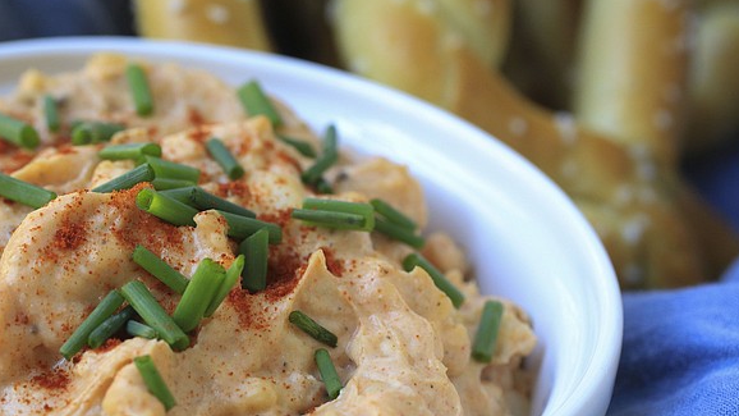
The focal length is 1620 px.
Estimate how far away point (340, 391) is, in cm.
19.8
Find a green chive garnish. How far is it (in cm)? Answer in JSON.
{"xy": [207, 201], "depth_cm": 21.0}
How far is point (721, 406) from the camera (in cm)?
20.9
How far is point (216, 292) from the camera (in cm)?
19.7
